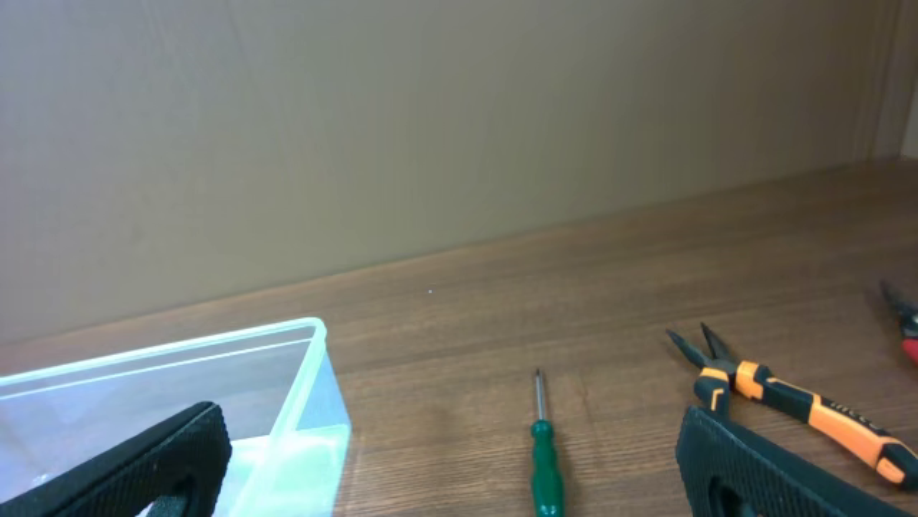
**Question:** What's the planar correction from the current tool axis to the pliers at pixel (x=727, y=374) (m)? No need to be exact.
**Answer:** Right 0.18 meters and down 0.13 meters.

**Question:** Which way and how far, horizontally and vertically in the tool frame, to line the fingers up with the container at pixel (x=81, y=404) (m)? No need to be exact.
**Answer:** Left 0.30 meters and down 0.19 meters.

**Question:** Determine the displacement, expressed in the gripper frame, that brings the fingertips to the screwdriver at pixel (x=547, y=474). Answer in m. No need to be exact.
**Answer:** Right 0.05 meters, down 0.16 meters and forward 0.12 meters.

